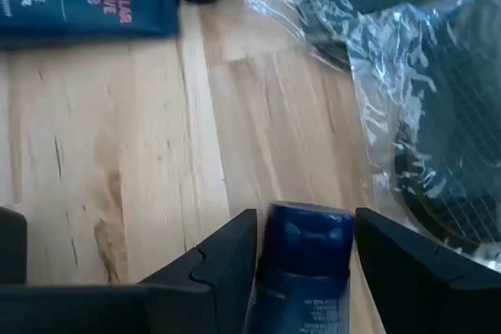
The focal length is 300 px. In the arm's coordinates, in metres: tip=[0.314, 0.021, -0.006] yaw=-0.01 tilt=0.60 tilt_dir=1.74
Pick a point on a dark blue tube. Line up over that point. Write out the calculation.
Dark blue tube: pixel (304, 260)
Spot straight below the gripper: (312, 217)
Gap right in the image ~ -0.002 m
Gap up in the image ~ -0.013 m
Image right, in the arm's axes = (cos(yaw), sin(yaw)) = (cos(-0.01), sin(-0.01)) = (1.000, -0.010)
Image up, in the arm's axes = (-sin(yaw), cos(yaw)) = (0.010, 1.000)
Move = gap right * image right + gap up * image up = -0.002 * (1.000, -0.010) + (-0.013) * (0.010, 1.000) = (-0.002, -0.013) m
New position = tip + move = (0.314, 0.021) + (-0.002, -0.013) = (0.312, 0.008) m
Length of the move = sqrt((-0.002)**2 + (-0.013)**2) = 0.013 m
Lined up already (within 0.02 m)? 0.013 < 0.02, so yes
